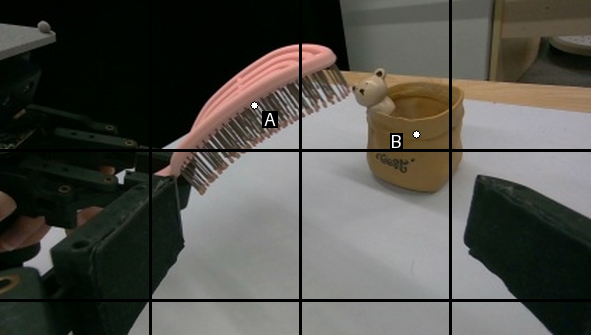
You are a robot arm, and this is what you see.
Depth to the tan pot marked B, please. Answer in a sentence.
Along the camera's viewing axis, the tan pot marked B is 23.6 centimetres out.
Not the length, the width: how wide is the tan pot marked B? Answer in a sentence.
A gripper closing on the tan pot marked B needs an opening of about 7.4 centimetres.
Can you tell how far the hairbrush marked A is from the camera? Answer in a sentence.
From the lens, the hairbrush marked A is about 18.0 centimetres away.
